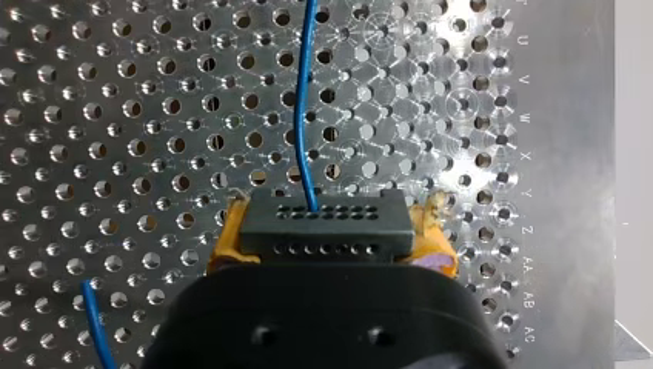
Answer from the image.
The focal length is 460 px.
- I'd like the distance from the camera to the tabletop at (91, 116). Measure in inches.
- 9.3 in.
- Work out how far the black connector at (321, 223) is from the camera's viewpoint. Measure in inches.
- 4.5 in.
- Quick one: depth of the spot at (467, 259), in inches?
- 9.9 in.
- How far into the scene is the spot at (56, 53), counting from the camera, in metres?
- 0.232 m.
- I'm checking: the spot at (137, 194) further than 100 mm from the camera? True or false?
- True.
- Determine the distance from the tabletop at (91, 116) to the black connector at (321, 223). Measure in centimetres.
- 17.6 cm.
